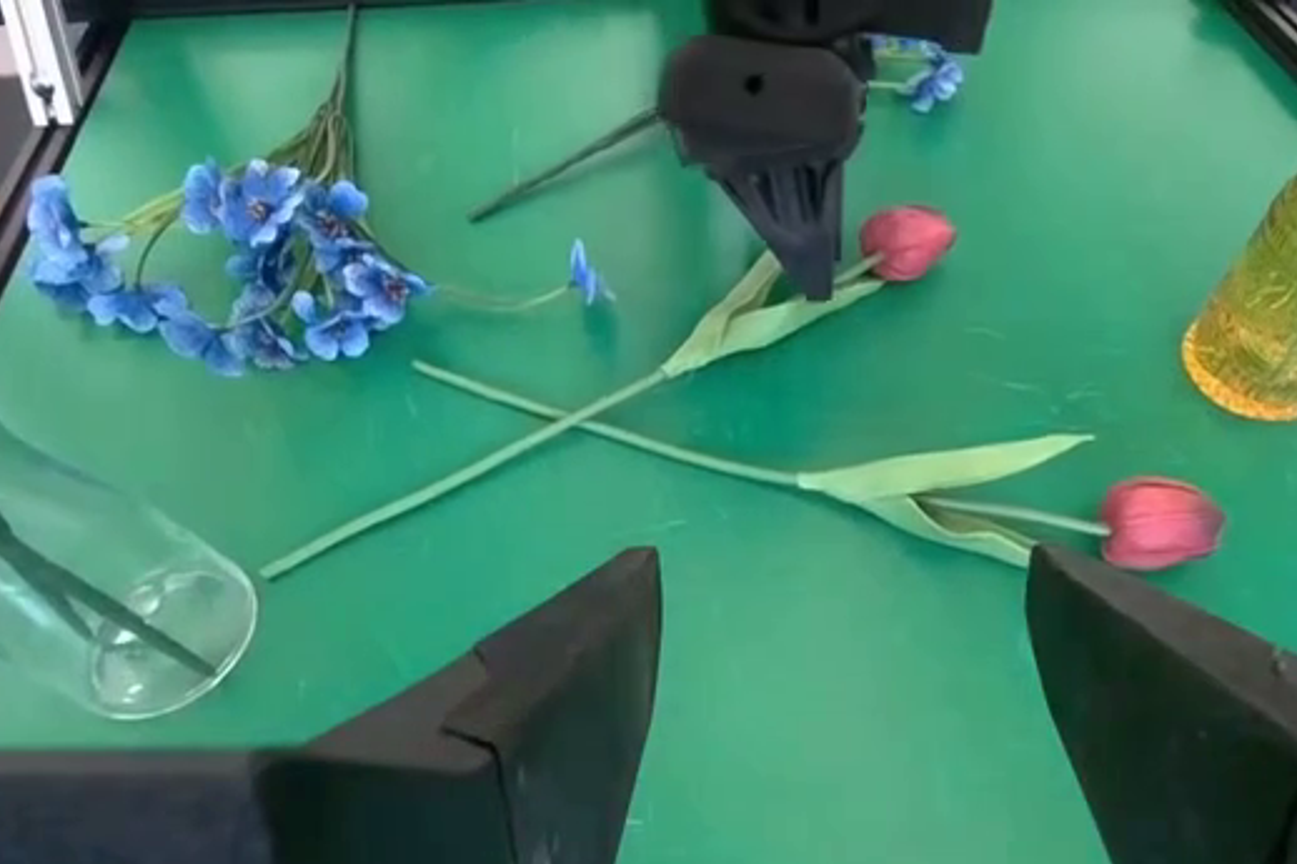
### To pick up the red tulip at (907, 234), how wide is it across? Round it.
~0.04 meters

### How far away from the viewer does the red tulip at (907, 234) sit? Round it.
~0.38 meters

